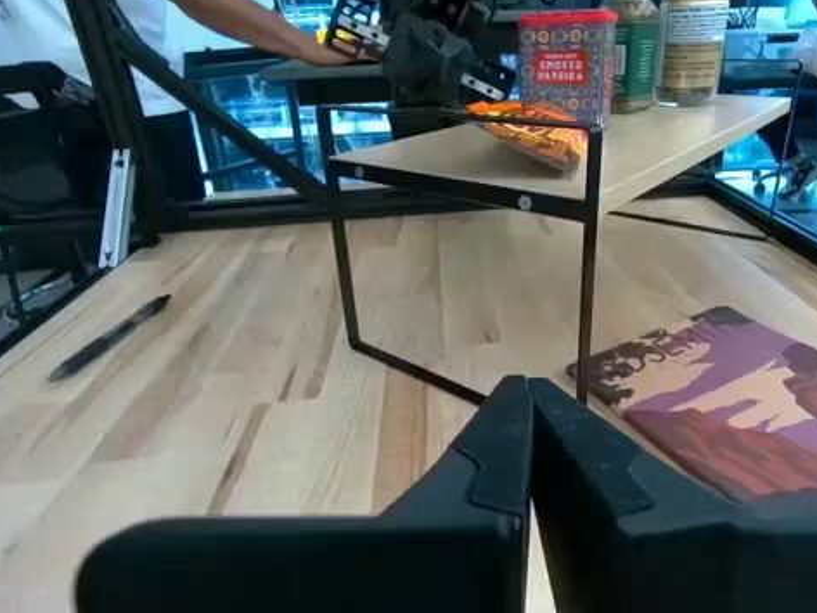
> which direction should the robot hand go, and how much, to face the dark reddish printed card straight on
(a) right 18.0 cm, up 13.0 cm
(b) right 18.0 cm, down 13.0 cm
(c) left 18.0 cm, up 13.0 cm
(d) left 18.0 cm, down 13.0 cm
b
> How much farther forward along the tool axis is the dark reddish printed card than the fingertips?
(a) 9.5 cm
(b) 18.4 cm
b
